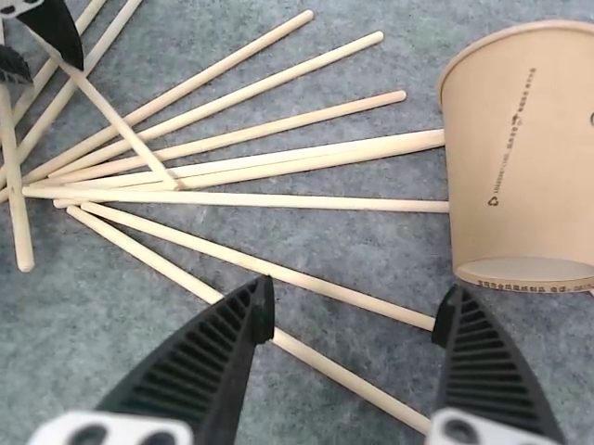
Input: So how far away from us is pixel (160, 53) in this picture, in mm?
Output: roughly 231 mm
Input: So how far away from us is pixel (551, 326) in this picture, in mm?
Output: roughly 167 mm
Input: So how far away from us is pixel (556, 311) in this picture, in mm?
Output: roughly 170 mm
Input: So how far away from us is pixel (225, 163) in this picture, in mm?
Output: roughly 194 mm
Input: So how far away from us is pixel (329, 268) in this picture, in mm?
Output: roughly 176 mm
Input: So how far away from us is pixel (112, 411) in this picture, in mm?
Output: roughly 77 mm
